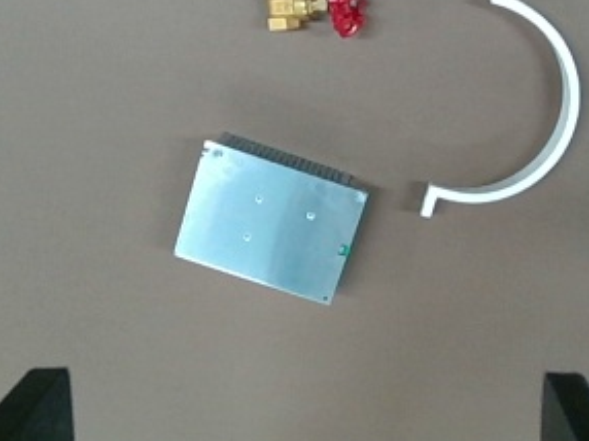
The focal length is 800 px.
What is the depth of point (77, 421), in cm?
70.3
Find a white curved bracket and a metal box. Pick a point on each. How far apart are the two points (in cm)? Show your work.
White curved bracket: at (495, 192), depth ≈ 61.8 cm
Metal box: at (274, 217), depth ≈ 61.5 cm
Offset across the image ≈ 17.1 cm
Depth offset = 61.8 − 61.5 = 0.3 cm
Distance = √(offset across the image² + depth offset²) = √(17.1² + 0.3²) = 17.1 cm
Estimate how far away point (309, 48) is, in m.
0.62
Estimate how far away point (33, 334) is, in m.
0.69
